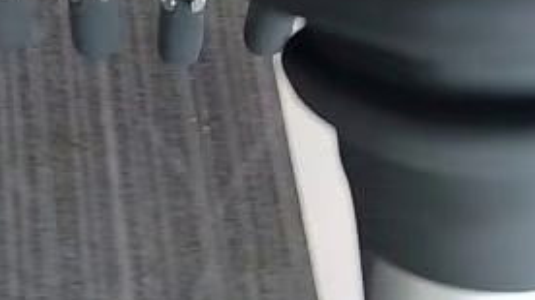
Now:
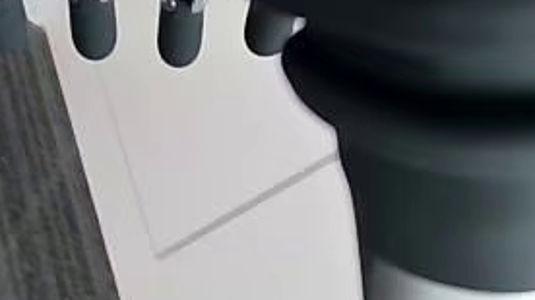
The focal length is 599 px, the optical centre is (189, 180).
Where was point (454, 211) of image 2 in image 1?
on the gripper
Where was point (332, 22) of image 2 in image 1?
on the gripper
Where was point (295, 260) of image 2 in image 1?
hidden
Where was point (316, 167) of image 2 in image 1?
out of view
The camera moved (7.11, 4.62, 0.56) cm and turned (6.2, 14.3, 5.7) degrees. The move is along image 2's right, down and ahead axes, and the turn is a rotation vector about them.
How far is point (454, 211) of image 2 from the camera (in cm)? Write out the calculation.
Same point in image 1: it moves with the camera, so can't triangulate
Estimated depth ≈ 6.1 cm
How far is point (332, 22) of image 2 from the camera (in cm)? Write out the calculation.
Same point in image 1: it moves with the camera, so can't triangulate
Estimated depth ≈ 6.0 cm
